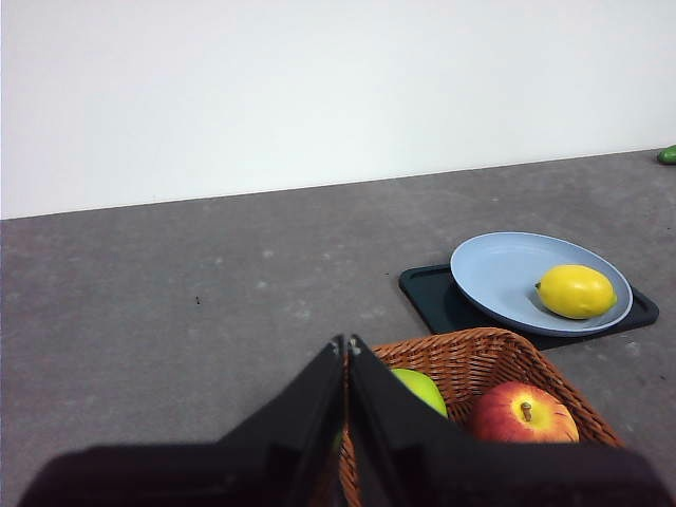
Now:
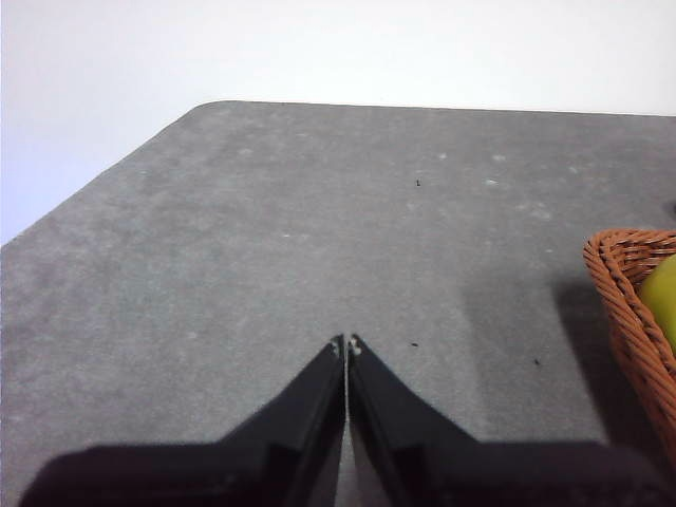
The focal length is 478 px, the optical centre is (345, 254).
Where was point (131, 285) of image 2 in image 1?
out of view
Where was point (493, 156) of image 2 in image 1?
[263, 253]
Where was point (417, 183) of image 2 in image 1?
[197, 300]
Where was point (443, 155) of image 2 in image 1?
[219, 260]
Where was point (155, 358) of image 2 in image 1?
out of view
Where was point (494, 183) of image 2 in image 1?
[265, 285]
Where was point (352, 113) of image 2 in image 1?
[126, 218]
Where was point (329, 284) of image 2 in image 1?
hidden
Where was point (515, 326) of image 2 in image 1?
hidden
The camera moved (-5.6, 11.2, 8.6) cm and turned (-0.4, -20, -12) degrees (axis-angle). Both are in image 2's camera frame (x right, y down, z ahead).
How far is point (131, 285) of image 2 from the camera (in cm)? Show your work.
Same point in image 1: out of view, so can't triangulate
Depth ≈ 36.0 cm
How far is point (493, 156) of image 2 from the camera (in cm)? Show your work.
Same point in image 1: (263, 253)
Lens distortion: small
Corrected for the turn = (263, 253) rotated by (0.4, 20, 12) degrees = (433, 250)
Shift in y = 250 - 156 = 94 px
Pixels from centre = 250 - 254 = -4 px
Depth = (focal length · move down - pixels from centre · move ahead) / shift = (478 · 11.2 - (-4) · 8.6) / 94 = (5353.6 - (-34.4)) / 94 = 5388 / 94 = 57.3 cm
